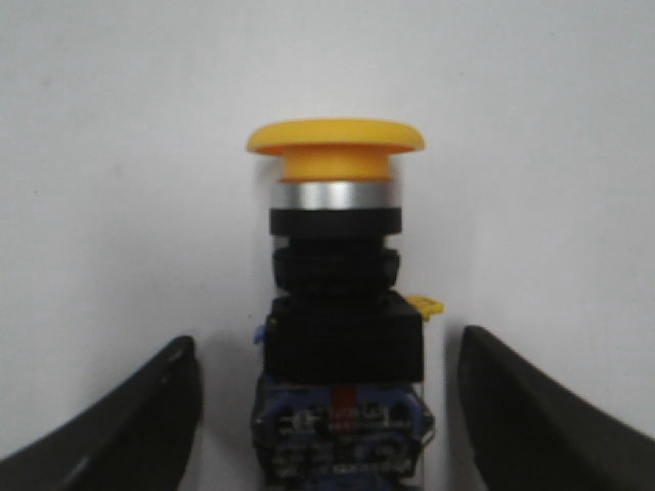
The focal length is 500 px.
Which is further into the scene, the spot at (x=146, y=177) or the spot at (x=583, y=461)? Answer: The spot at (x=146, y=177).
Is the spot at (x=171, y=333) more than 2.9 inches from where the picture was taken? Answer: Yes.
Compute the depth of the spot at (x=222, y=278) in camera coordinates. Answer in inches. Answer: 4.4 inches.
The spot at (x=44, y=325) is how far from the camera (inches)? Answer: 4.3 inches.
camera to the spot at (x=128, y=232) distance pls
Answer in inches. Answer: 4.4 inches.
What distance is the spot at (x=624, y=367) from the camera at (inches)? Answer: 4.7 inches.
